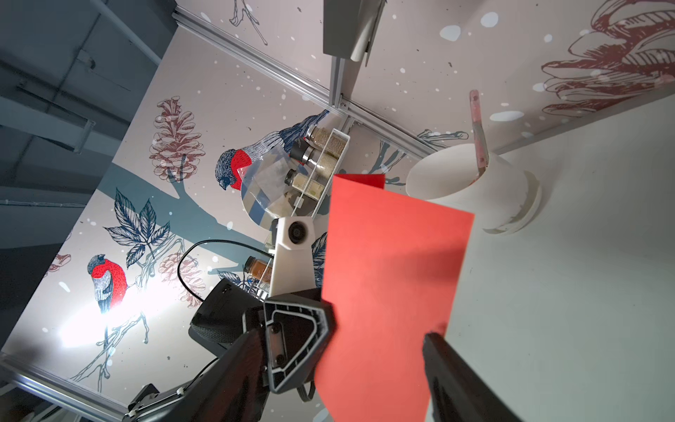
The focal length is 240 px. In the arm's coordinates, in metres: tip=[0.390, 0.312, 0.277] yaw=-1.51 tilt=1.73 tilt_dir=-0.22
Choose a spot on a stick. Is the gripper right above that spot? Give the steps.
Stick: at (479, 127)
Spot straight below the gripper: below the picture
Offset right in the picture ≈ 0.221 m
Offset up in the picture ≈ 0.299 m
Picture right, in the arm's axes = (cos(yaw), sin(yaw)) = (cos(-1.51), sin(-1.51)) = (0.061, -0.998)
Picture up, in the arm's axes = (-sin(yaw), cos(yaw)) = (0.998, 0.061)
Move = offset right × picture right + offset up × picture up = 0.221 × (0.061, -0.998) + 0.299 × (0.998, 0.061) = (0.312, -0.202) m
New position = tip + move = (0.390, 0.312) + (0.312, -0.202) = (0.702, 0.110) m
Distance to move = √(0.312² + (-0.202)²) = 0.372 m
Lined up (within 0.02 m)? 0.372 ≥ 0.02, so no
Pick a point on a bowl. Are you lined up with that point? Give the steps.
Bowl: at (512, 201)
Spot straight below the gripper: below the picture
Offset right in the picture ≈ 0.154 m
Offset up in the picture ≈ 0.283 m
Picture right, in the arm's axes = (cos(yaw), sin(yaw)) = (cos(-1.51), sin(-1.51)) = (0.061, -0.998)
Picture up, in the arm's axes = (-sin(yaw), cos(yaw)) = (0.998, 0.061)
Move = offset right × picture right + offset up × picture up = 0.154 × (0.061, -0.998) + 0.283 × (0.998, 0.061) = (0.292, -0.136) m
New position = tip + move = (0.390, 0.312) + (0.292, -0.136) = (0.682, 0.176) m
Distance to move = √(0.292² + (-0.136)²) = 0.322 m
Lined up (within 0.02 m)? 0.322 ≥ 0.02, so no
